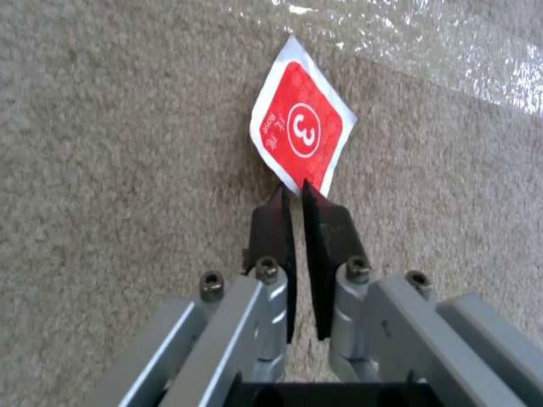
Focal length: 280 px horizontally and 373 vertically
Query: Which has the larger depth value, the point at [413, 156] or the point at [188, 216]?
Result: The point at [413, 156] is further.
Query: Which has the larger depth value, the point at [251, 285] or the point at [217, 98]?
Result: The point at [217, 98] is further.
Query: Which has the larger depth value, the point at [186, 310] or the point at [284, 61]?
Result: The point at [284, 61] is further.
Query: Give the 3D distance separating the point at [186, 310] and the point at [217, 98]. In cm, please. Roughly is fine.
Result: They're about 9 cm apart.
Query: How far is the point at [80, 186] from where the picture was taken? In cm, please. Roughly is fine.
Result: Somewhere near 11 cm.
